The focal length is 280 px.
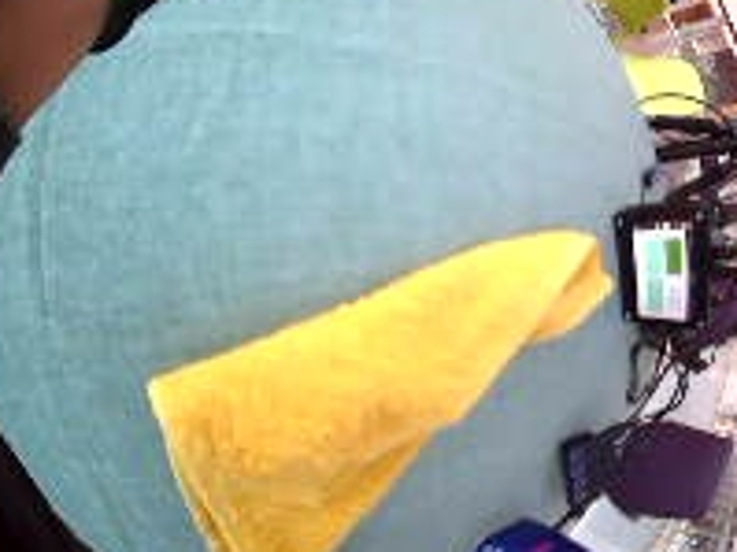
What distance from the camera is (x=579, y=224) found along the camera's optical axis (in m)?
0.207

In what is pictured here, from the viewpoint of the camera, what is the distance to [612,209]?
23.2 cm

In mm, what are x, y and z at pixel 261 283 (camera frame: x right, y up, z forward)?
(-49, -5, 126)

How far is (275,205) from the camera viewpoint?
4.95 inches

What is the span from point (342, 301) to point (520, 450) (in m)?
0.224

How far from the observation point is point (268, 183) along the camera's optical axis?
0.406 feet

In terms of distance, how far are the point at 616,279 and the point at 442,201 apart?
0.252 meters

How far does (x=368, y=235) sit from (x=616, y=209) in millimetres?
293

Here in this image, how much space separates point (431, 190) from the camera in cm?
15.2

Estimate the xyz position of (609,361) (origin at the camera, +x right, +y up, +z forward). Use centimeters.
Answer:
(27.5, -11.3, 25.6)

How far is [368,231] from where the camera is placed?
5.56 inches

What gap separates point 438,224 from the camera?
0.155 meters

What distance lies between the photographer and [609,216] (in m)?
0.229

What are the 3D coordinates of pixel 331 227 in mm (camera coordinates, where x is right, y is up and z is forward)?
(-18, 23, 135)

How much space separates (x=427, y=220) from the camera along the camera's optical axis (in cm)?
15.2
